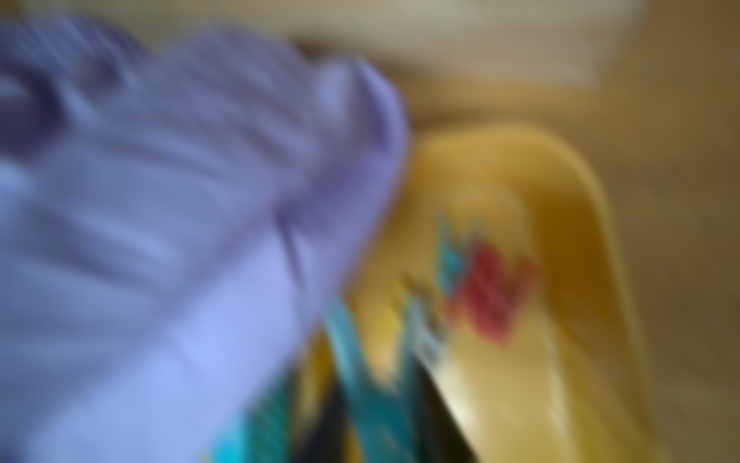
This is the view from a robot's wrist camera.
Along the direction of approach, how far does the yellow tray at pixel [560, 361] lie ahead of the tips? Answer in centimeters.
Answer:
5.1
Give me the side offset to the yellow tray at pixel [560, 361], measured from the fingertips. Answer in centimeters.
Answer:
right 11.7
